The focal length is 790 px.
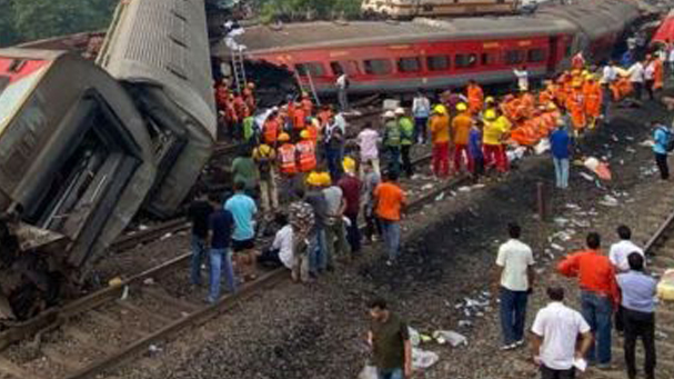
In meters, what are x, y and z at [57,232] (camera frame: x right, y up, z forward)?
(-3.03, -0.47, 8.35)

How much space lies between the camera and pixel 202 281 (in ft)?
33.4

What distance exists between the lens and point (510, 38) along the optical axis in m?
24.0

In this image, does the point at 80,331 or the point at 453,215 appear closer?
the point at 80,331

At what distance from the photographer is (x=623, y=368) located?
8.38 meters

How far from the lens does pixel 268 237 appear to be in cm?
1189

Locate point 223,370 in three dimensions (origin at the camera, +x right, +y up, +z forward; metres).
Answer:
(-1.13, -1.79, 7.86)

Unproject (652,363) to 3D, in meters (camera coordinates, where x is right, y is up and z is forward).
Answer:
(2.98, -1.66, 7.96)

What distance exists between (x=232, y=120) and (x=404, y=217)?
6.03 m

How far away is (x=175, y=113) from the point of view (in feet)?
34.3

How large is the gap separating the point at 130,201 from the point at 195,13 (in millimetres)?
10969

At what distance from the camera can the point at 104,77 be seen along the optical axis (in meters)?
8.97

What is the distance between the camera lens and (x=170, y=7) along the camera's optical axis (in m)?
17.5

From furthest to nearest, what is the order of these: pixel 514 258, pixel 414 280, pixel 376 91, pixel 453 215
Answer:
pixel 376 91 → pixel 453 215 → pixel 414 280 → pixel 514 258

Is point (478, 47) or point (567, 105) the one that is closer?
point (567, 105)

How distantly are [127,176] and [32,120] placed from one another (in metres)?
1.65

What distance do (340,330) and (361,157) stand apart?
18.0 ft

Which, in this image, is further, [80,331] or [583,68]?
[583,68]

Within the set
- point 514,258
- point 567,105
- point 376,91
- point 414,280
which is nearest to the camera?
point 514,258

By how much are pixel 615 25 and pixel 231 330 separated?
2783cm

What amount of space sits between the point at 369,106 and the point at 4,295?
46.1 ft

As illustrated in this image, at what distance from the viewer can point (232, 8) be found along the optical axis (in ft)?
80.9

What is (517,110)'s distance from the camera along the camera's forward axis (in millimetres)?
17822
